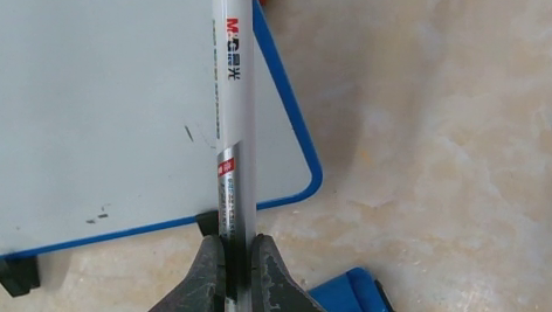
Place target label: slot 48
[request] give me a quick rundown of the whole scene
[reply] A black gripper at the bottom of the frame is holding a slim white pen or marker with printed labels. Behind it, a white board with a blue rim and small black pieces along its edge lies on a beige marbled surface. Part of a blue object shows at the bottom, to the right of the gripper.
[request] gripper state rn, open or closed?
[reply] Closed on something
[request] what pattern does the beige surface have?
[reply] Marbled, like stone tile
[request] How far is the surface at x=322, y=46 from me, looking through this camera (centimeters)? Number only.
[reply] 33
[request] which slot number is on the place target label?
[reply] The place target is slot 48.
